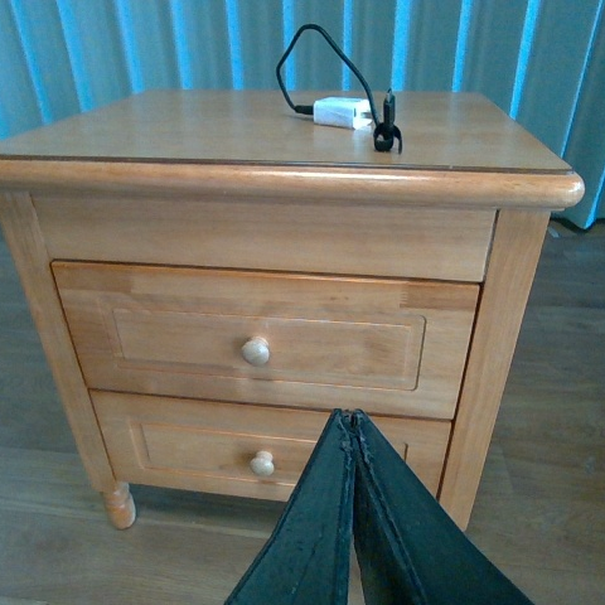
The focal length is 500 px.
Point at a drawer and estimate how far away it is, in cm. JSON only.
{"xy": [373, 345], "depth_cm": 44.4}
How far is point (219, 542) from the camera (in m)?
0.655
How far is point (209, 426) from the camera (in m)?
0.532
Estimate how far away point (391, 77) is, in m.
1.340
